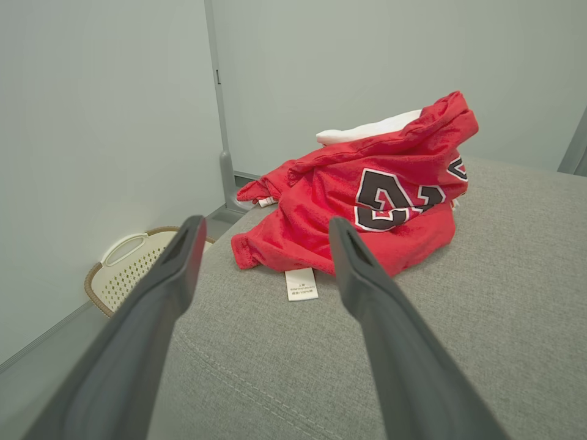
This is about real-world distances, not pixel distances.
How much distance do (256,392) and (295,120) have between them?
0.816 meters

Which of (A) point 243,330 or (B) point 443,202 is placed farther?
(B) point 443,202

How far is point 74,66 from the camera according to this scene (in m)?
0.437

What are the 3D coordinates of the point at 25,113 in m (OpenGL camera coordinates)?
(-0.406, 0.162, -0.395)

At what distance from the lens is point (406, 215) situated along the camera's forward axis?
297mm

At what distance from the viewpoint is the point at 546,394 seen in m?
0.202

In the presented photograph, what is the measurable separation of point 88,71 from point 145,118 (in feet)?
0.442

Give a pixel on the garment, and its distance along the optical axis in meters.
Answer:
(367, 207), 0.312 meters

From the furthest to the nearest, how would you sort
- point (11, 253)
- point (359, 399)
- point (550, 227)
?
point (11, 253) → point (550, 227) → point (359, 399)

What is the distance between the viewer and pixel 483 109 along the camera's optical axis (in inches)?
28.22

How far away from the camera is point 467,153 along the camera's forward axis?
77.2 cm

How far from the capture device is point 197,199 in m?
0.771

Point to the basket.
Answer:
(129, 269)

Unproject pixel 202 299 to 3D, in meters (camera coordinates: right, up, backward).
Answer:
(-0.085, -0.075, -0.272)

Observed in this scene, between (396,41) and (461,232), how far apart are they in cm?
58.8

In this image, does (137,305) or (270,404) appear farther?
(270,404)

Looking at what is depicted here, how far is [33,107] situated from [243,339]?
0.479 metres

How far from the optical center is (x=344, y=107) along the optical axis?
836mm

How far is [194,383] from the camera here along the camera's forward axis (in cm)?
22.6
